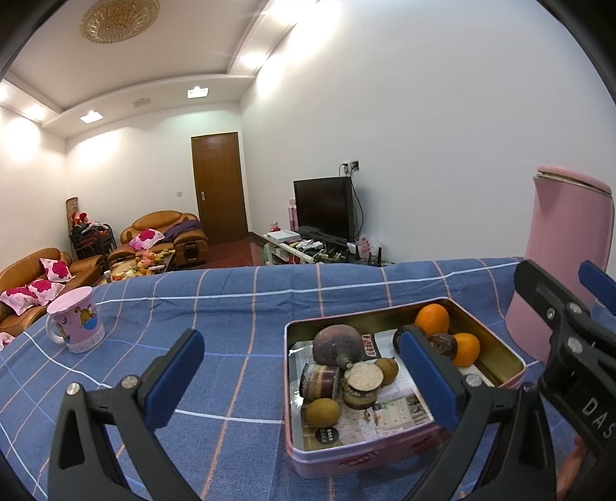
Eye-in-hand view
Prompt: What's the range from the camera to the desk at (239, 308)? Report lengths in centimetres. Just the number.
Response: 30.7

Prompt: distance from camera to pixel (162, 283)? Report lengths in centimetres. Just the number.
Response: 34.5

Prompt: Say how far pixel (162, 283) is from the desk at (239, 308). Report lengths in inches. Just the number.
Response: 6.1

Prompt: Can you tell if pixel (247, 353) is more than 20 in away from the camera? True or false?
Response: false

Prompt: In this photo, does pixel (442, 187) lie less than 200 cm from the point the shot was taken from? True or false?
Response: true

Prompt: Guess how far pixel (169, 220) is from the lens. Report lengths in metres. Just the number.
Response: 3.400

